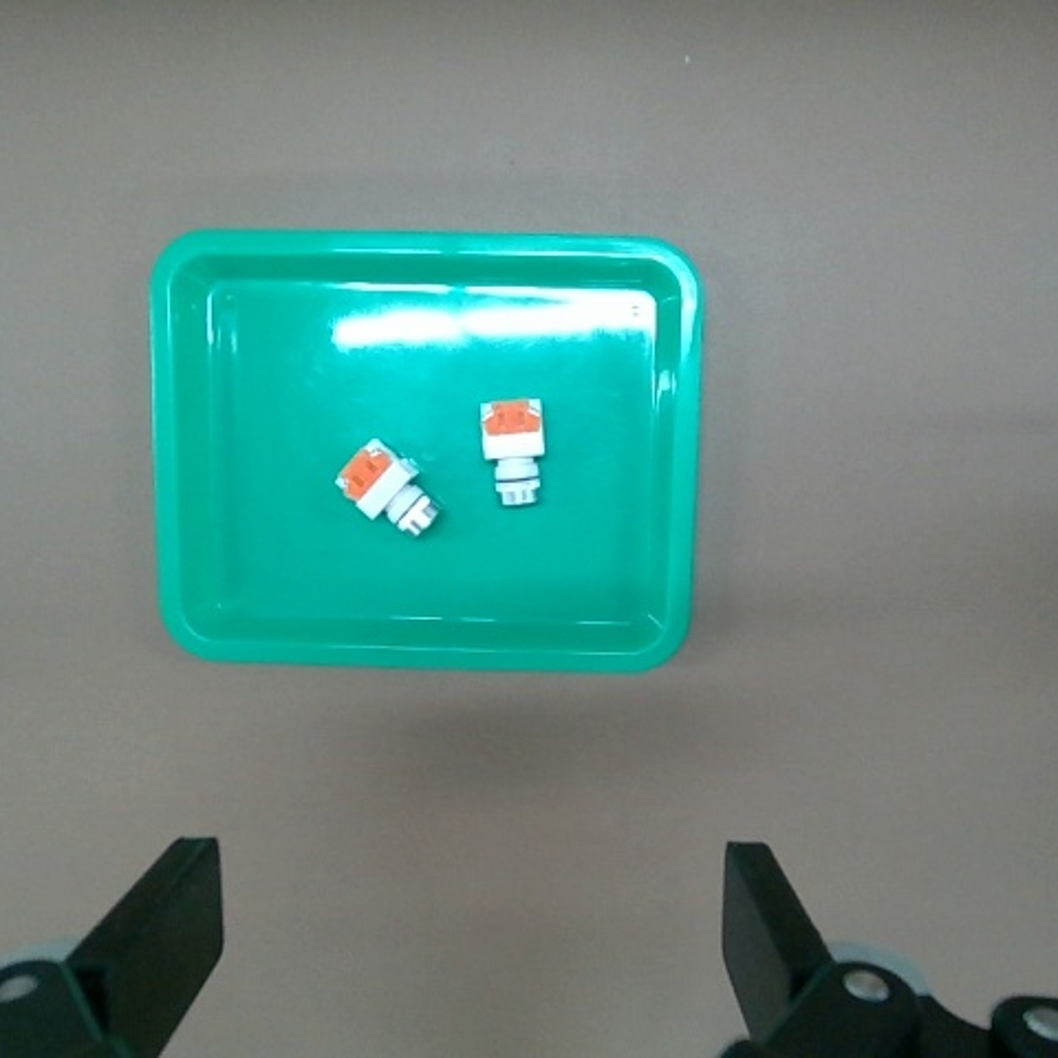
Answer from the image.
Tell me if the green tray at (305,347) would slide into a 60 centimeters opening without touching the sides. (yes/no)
yes

